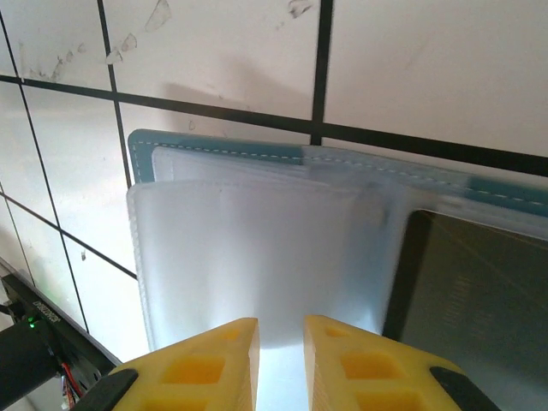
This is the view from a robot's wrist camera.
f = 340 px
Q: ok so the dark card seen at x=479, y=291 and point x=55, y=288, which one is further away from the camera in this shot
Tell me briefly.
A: Point x=55, y=288 sits farther back.
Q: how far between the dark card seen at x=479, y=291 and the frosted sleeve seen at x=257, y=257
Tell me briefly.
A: Somewhere around 2.2 inches.
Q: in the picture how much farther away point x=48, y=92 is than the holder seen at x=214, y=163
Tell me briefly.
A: 3.6 inches.
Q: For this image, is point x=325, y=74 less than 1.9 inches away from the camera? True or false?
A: false
